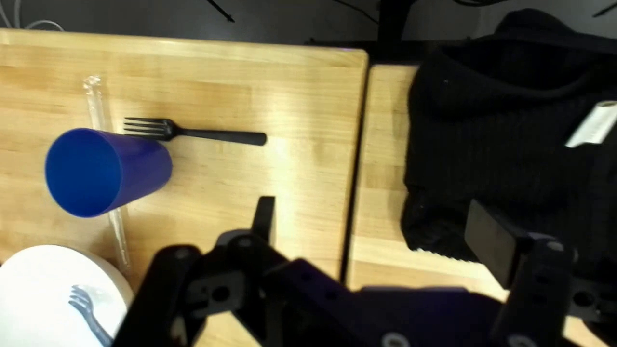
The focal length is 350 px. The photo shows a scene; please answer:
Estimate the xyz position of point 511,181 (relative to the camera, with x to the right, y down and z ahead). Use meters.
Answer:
(0.187, 0.007, 0.328)

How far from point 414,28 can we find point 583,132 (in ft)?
3.102

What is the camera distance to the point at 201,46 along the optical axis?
0.384 meters

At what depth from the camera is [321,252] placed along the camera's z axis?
38.6cm

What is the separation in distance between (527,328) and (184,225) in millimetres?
389

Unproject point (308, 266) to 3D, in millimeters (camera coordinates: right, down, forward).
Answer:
(0, 25, 96)

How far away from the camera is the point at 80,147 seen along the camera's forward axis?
33.5 centimetres

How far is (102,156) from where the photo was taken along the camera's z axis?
0.364m

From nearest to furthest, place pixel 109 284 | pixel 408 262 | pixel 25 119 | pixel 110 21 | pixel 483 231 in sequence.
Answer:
pixel 483 231 < pixel 408 262 < pixel 109 284 < pixel 25 119 < pixel 110 21

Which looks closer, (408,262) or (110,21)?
(408,262)

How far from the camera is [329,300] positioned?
0.083 meters

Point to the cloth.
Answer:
(511, 145)

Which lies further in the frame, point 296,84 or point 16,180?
point 16,180

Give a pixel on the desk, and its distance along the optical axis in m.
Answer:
(386, 121), 0.361 m

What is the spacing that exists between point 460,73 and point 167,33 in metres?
1.243

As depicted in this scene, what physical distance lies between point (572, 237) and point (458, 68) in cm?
18.6

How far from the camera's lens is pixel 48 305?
1.451 feet

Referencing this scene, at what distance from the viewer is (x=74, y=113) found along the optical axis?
41.9 cm

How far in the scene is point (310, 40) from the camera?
46.94 inches
